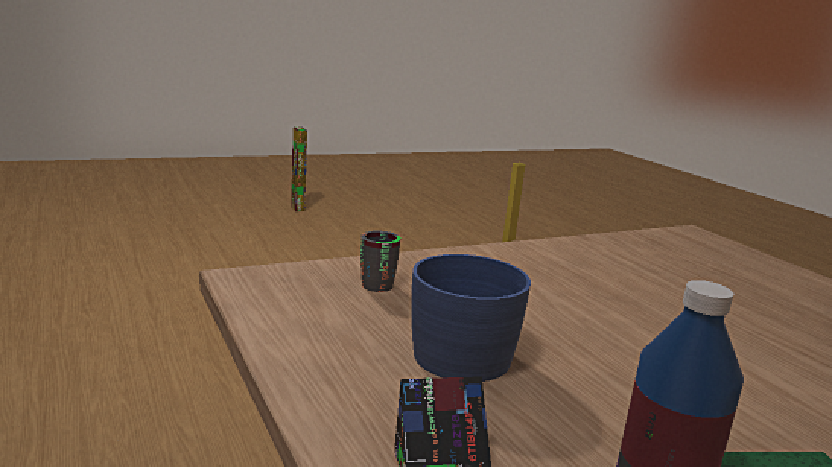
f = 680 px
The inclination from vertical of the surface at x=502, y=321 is 3 degrees.
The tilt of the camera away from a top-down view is 72 degrees.
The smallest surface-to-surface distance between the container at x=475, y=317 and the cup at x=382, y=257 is 121 mm.
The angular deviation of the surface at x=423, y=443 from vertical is 42 degrees.
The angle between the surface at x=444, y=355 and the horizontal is 83 degrees.
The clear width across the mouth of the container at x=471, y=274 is 117 mm.
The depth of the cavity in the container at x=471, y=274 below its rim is 94 mm.
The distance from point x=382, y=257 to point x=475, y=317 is 241 mm.
